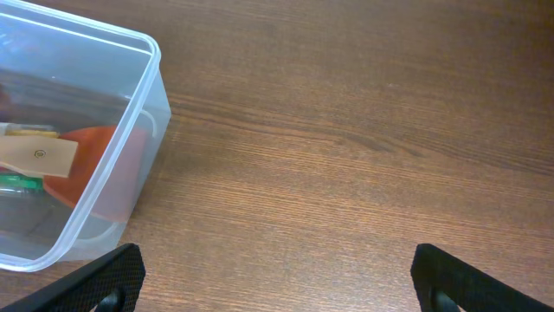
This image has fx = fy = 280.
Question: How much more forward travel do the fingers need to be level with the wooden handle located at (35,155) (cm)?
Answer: about 14.7 cm

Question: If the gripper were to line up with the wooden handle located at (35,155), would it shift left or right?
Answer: left

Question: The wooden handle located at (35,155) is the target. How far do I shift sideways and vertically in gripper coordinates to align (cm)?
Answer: 20.9 cm left, 3.0 cm down

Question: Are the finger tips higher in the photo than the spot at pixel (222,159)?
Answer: no

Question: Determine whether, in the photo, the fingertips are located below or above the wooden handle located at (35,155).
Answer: below

